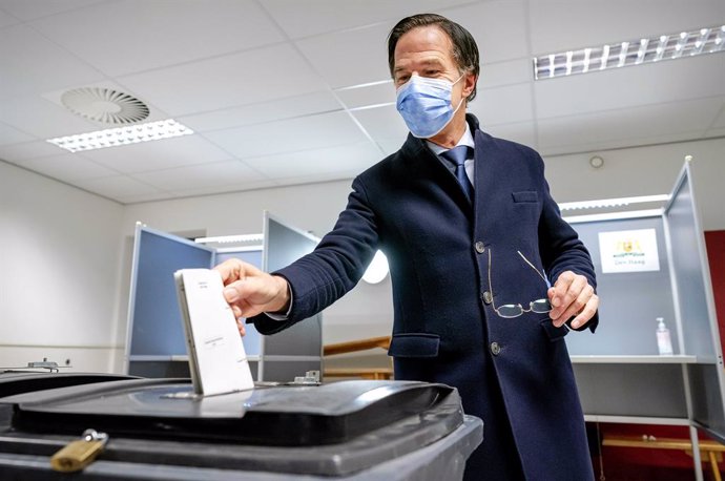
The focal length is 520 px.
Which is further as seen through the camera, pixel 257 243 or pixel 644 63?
pixel 257 243

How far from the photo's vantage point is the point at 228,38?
255 cm

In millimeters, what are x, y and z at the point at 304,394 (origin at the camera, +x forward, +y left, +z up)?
(460, 51, -135)

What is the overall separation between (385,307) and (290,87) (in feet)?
6.60

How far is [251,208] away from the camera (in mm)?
4922

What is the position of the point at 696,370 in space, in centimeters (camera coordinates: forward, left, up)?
(281, -179, -69)

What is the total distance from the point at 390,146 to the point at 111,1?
2.16 meters

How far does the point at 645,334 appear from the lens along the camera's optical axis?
128 inches

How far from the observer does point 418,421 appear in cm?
49

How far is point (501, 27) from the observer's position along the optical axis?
2486 millimetres

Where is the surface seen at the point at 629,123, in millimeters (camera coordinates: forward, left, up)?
(3562, -1817, 796)

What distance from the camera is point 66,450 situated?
0.38m

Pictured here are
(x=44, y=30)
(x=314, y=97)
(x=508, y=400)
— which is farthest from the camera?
(x=314, y=97)

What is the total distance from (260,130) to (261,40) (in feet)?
3.57

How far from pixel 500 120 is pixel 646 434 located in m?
2.24

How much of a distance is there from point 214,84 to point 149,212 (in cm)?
270

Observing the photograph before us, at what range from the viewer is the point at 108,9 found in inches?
92.0

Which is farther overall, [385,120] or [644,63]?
[385,120]

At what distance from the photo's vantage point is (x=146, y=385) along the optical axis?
63 centimetres

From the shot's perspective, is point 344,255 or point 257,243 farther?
point 257,243

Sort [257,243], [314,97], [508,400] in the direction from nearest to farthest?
[508,400], [314,97], [257,243]

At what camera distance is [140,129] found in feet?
11.9

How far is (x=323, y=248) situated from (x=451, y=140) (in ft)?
1.20
